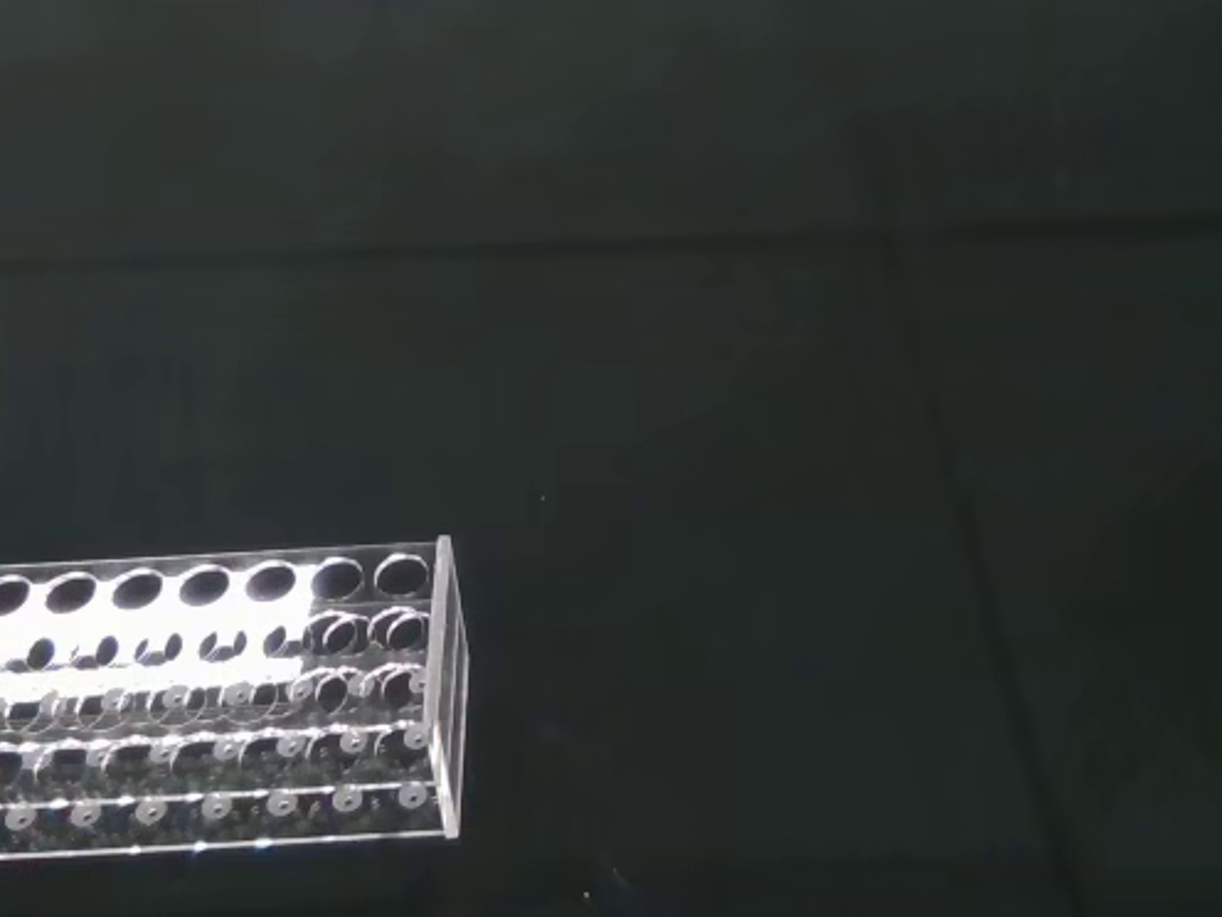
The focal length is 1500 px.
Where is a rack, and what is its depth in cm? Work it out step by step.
Position in the image: (166, 696)
Edges: (147, 557), (161, 850)
Span in the image = sqrt((161 - 147)**2 + (850 - 557)**2) = 293 px
Physical span ~ 10.7 cm
Distance from the camera = focal length * physical span / span in the image = 1500 * 10.7 / 293 = 54.8 cm
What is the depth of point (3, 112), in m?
0.918
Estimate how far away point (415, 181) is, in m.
0.857
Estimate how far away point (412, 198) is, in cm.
84.5
